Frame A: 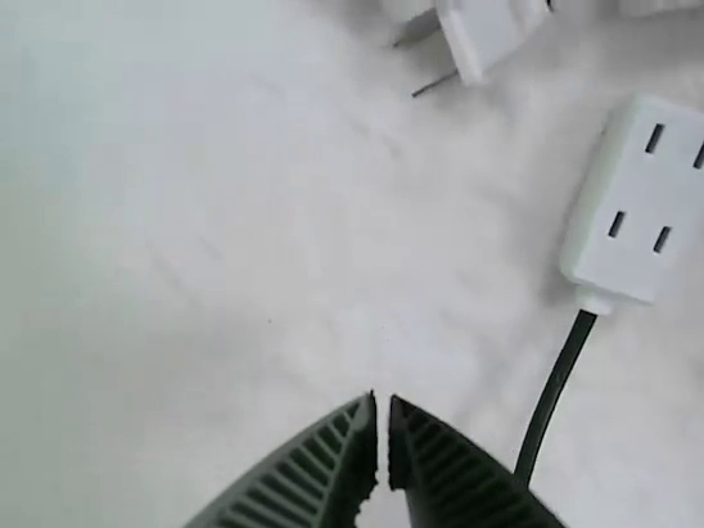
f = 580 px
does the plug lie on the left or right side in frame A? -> right
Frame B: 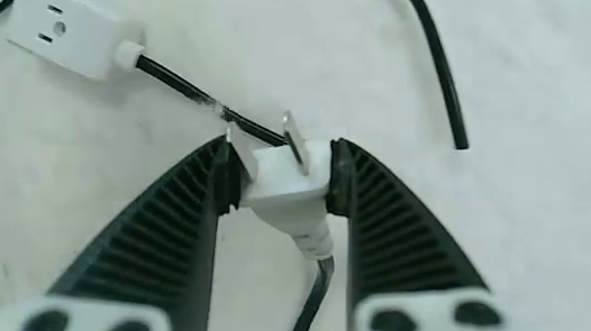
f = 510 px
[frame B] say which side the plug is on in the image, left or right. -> left
